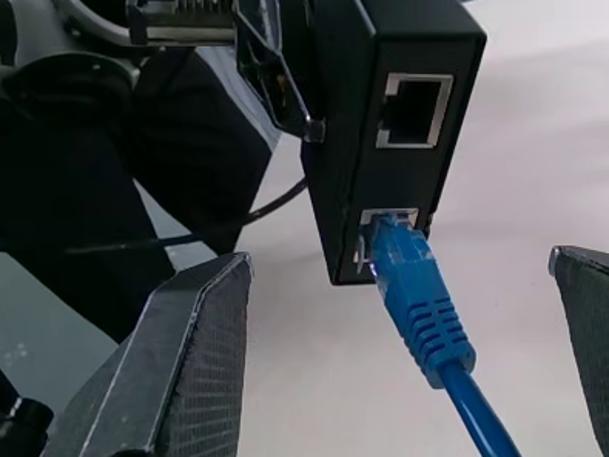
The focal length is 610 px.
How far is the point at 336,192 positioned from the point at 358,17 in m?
0.037

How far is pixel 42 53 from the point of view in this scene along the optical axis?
313 mm

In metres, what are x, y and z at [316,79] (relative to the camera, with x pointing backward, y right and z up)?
(-0.132, 0.003, 0.032)

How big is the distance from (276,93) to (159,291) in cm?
7.1

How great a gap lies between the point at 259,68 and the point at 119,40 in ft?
0.601

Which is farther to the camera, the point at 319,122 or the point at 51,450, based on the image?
the point at 319,122

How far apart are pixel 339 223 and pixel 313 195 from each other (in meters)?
0.018

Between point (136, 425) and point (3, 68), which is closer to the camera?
point (136, 425)

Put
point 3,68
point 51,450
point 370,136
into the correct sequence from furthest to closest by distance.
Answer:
point 3,68 → point 370,136 → point 51,450

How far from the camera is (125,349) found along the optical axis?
72 mm

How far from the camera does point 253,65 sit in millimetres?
152

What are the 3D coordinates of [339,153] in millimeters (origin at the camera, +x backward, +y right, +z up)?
(-126, 7, 15)

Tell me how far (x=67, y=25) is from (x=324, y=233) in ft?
0.737

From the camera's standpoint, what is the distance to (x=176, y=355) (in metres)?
0.069

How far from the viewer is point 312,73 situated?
0.434ft

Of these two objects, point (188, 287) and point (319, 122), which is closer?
point (188, 287)

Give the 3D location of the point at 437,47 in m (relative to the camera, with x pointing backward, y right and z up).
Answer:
(-0.104, 0.023, 0.031)

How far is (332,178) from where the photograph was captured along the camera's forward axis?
5.22 inches

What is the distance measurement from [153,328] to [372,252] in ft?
0.220

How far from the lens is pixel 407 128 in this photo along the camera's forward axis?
0.114 m

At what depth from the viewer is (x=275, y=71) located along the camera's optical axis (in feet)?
0.456

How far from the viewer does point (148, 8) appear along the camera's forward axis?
188 mm

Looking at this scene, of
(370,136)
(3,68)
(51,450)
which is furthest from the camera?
(3,68)
